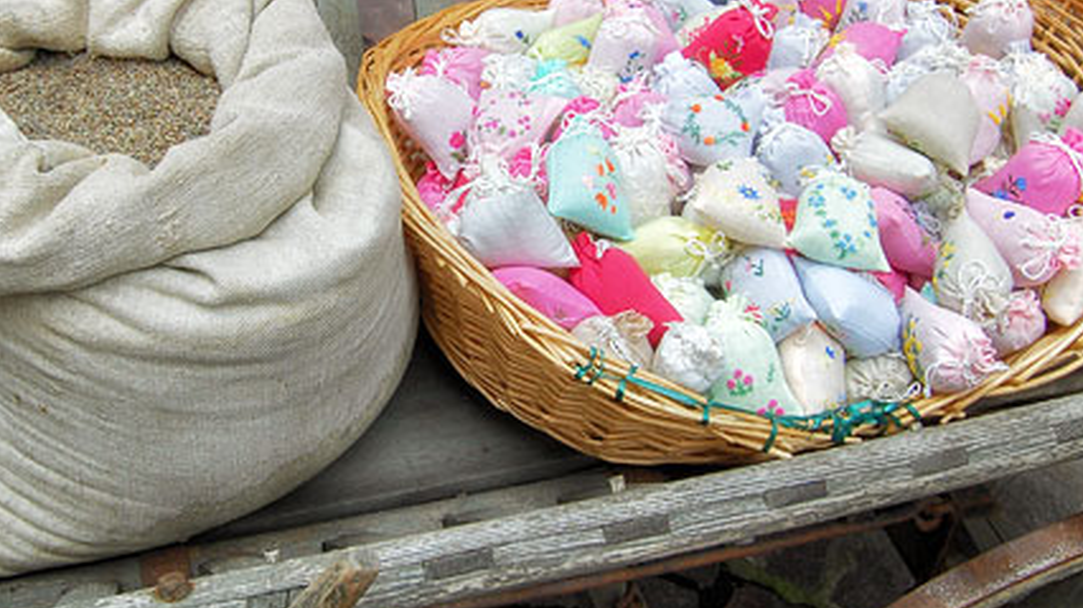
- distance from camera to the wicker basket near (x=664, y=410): 138.3 cm
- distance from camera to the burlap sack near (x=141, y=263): 127.7 cm
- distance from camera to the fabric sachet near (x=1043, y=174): 161.2 cm
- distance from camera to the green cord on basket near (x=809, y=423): 140.3 cm
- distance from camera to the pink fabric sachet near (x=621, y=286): 150.1 cm
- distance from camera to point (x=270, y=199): 133.2 cm
